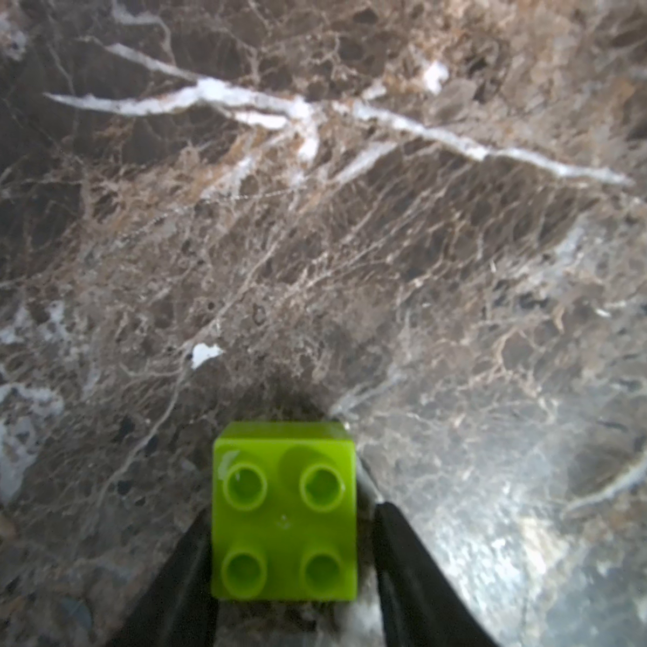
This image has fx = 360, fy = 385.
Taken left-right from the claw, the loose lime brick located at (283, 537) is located 2 mm to the left.
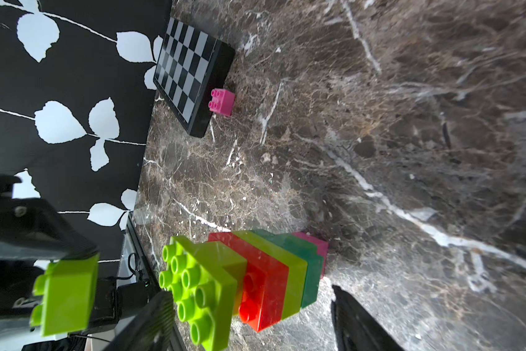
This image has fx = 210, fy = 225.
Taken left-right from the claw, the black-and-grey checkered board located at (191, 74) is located 107 mm to the left.
